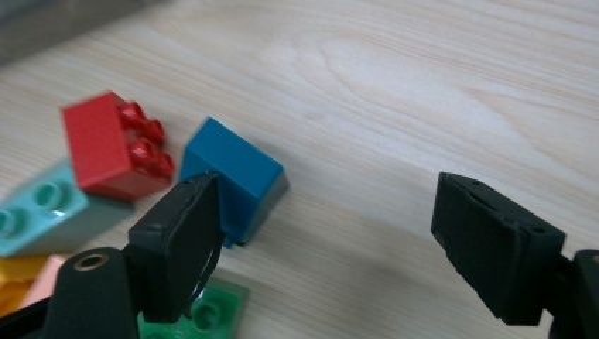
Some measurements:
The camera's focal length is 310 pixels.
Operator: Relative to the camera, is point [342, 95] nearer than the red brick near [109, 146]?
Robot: No.
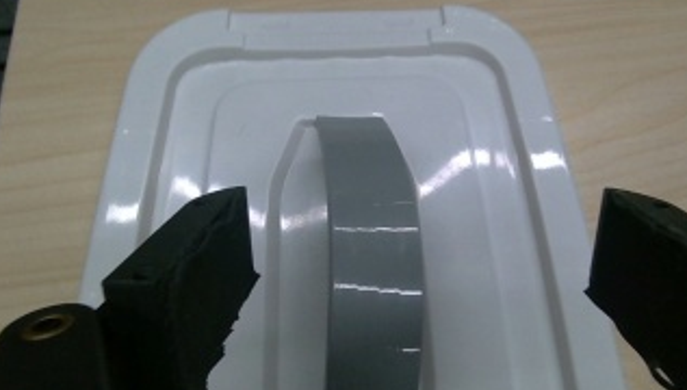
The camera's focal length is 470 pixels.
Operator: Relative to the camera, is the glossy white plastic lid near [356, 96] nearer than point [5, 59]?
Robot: Yes.
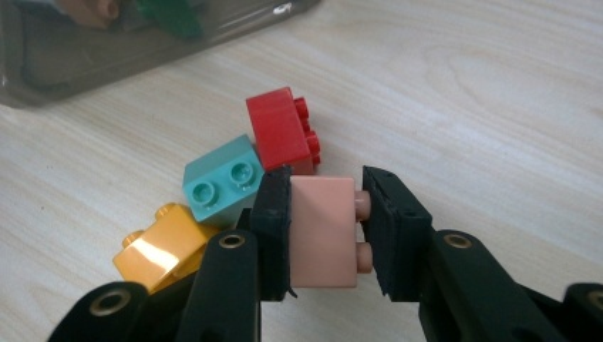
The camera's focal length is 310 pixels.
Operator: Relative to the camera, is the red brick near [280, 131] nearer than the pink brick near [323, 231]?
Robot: No.
